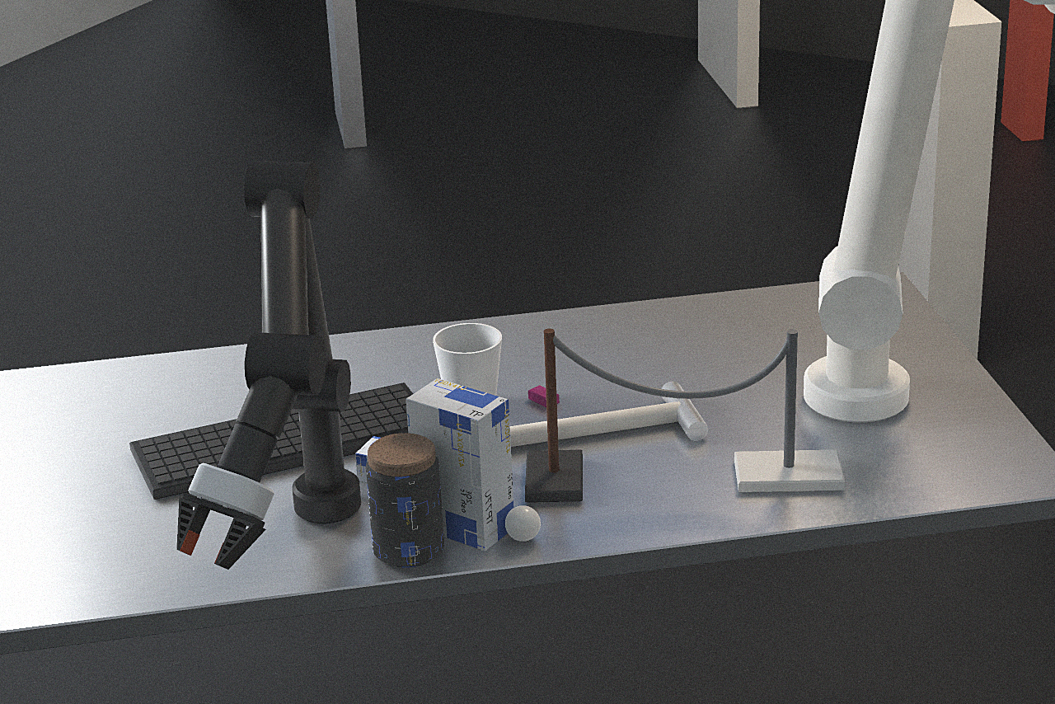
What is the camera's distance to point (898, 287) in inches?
94.36

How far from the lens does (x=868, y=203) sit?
2342 mm

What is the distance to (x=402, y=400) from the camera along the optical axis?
8.219ft

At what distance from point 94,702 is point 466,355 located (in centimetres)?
96.7

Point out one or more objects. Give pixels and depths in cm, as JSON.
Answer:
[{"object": "box", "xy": [467, 457], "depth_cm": 217.0}, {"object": "cup", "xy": [469, 355], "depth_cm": 243.5}]

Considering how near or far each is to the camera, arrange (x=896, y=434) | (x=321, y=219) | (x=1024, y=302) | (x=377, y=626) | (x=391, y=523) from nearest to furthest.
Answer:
1. (x=391, y=523)
2. (x=896, y=434)
3. (x=377, y=626)
4. (x=1024, y=302)
5. (x=321, y=219)

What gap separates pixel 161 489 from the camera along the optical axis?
92.05 inches

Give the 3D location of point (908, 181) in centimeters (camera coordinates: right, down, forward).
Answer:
(44.6, -19.9, 233.0)

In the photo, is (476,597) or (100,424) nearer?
(100,424)

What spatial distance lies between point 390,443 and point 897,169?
0.674m

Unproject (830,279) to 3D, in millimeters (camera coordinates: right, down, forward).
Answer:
(365, -87, 2400)

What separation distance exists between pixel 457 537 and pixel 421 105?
10.594ft

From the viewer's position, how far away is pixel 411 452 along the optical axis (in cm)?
215.4

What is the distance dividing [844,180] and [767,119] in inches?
17.92

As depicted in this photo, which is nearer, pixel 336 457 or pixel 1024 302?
pixel 336 457

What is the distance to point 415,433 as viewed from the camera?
7.227 feet

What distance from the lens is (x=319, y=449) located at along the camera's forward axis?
225.0cm

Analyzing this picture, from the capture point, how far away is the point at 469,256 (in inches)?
174.42
